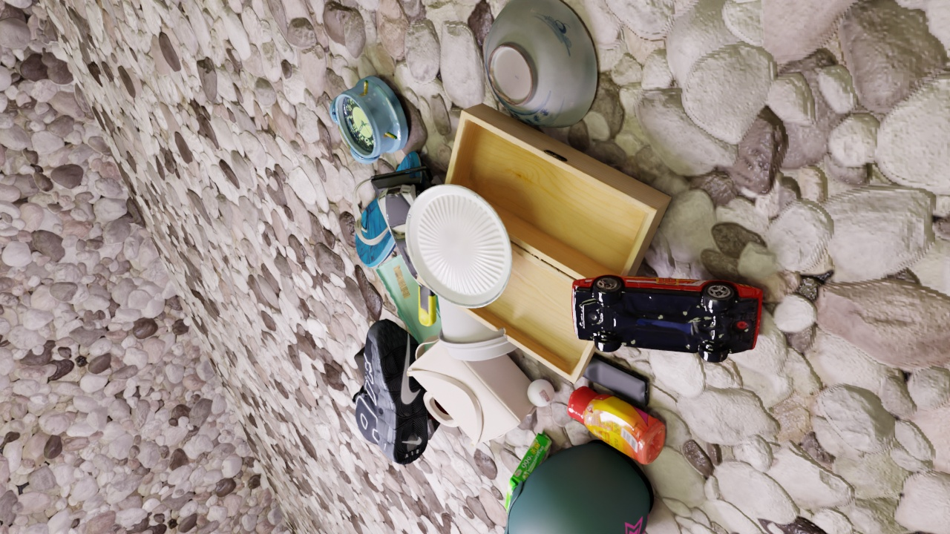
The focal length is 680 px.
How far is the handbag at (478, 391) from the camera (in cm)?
109.3
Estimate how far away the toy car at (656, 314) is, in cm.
70.8
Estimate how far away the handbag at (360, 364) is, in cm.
132.0
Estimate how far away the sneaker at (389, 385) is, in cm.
118.9
